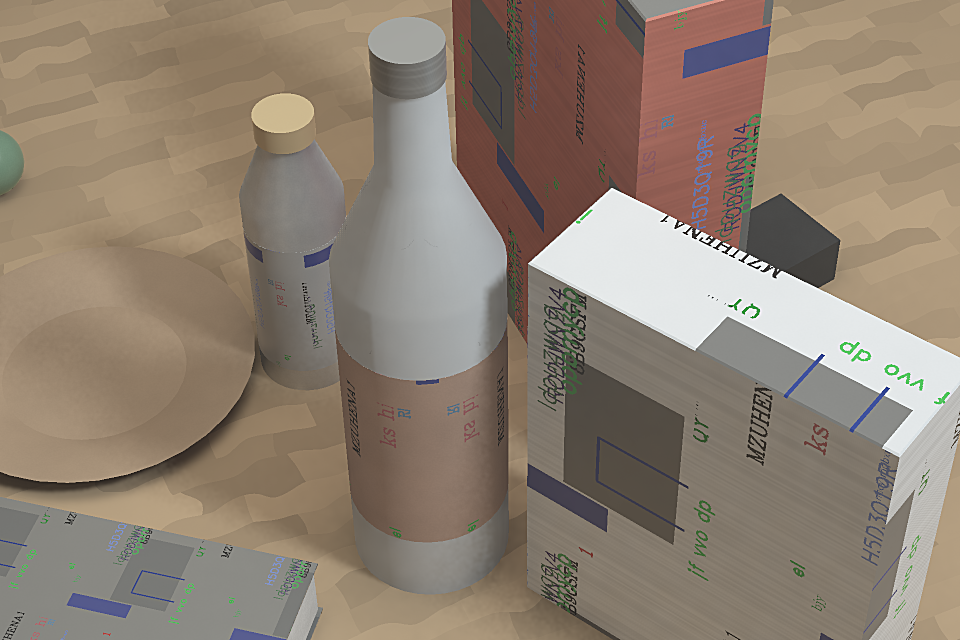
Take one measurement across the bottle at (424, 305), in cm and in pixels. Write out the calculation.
Physical size ≈ 7.4 cm
Endpoints: (333, 307), (506, 304)
Size in the image = √((506 − 333)² + (307 − 304)²) = 173 px
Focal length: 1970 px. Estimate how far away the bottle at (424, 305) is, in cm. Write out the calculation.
Depth = focal length × physical size / size in the image = 1970 × 7.4 / 173 = 84.3 cm
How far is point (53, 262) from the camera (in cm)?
109.3
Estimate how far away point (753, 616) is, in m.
0.84
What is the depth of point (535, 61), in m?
0.92
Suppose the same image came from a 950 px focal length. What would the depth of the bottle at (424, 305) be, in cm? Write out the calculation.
Depth = focal length × physical size / size in the image = 950 × 7.4 / 173 = 40.6 cm
